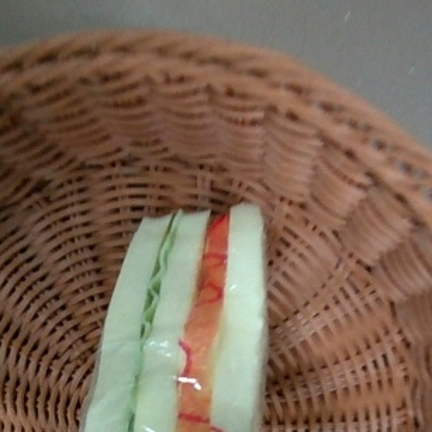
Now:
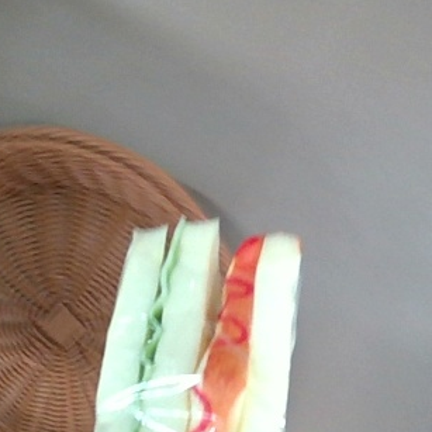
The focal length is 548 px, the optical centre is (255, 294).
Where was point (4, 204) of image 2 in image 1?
[96, 178]
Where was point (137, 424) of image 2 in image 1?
moved
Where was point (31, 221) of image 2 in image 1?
[137, 220]
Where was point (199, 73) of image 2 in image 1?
out of view
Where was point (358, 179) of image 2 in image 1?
out of view
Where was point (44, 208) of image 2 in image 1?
[167, 203]
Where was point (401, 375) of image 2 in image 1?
out of view
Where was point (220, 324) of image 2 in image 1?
moved
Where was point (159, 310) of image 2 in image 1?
moved
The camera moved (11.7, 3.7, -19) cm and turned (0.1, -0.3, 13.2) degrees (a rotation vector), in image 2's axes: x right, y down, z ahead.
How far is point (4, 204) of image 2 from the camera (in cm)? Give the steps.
In image 1: (96, 178)
Lens distortion: small
Without the rotation = (96, 178) rotated by (-0.1, 0.3, -13.2) degrees = (77, 218)
Disparity in x = 77 − 4 = 73 px
Pixels from centre = 77 − 255 = -178 px
Depth = (focal length × move right − pixels from centre × move ahead) ÷ disparity = (548 × 11.7 − (-178) × (-19)) ÷ 73 = (6411.6 − 3382) ÷ 73 = 3029.6 ÷ 73 = 41.5 cm
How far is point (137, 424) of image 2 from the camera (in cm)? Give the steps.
In image 1: it moved, so can't triangulate
Depth by eye ≈ 11.5 cm
